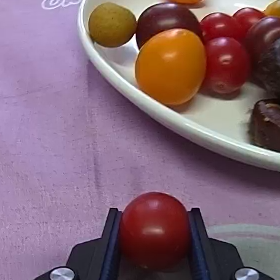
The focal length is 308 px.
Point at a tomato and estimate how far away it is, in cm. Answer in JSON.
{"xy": [154, 237], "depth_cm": 10.1}
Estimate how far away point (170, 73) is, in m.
0.14
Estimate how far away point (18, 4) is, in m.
0.25
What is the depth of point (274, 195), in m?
0.14
